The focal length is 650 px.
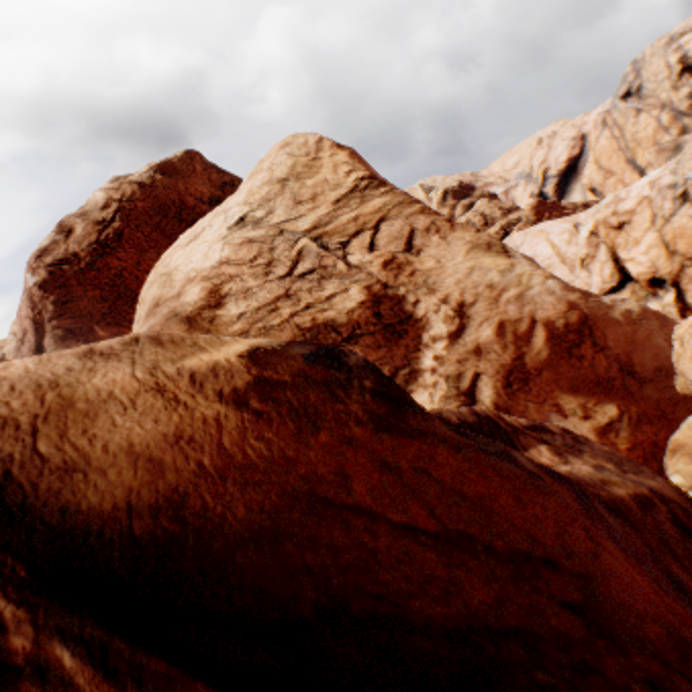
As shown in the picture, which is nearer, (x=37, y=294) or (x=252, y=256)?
(x=252, y=256)

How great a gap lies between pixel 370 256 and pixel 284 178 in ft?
30.9

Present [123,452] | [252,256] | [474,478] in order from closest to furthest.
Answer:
[123,452] < [474,478] < [252,256]

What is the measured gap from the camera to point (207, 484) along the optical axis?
4.86 m

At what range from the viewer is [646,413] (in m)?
31.4

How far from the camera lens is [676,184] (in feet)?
166

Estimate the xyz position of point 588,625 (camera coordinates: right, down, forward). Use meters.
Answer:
(1.68, 1.96, 5.60)

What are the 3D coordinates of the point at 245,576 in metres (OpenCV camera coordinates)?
(-0.71, 1.49, 4.58)

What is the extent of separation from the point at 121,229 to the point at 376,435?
173 ft

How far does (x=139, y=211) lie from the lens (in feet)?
180

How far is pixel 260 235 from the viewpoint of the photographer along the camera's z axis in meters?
35.8

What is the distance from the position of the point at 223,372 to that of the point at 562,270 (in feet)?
229

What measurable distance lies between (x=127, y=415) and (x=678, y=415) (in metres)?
30.8

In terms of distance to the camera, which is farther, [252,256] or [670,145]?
[670,145]

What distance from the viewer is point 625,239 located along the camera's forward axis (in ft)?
180

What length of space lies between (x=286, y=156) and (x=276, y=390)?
38529 mm

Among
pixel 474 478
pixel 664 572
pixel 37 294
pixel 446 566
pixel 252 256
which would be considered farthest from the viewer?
pixel 37 294

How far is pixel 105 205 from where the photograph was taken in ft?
180

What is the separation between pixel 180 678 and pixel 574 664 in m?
2.79

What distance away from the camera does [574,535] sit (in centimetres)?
596

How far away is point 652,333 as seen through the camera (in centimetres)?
3255

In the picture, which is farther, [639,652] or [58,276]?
[58,276]

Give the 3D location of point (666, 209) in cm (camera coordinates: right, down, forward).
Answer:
(2222, -1029, 5061)
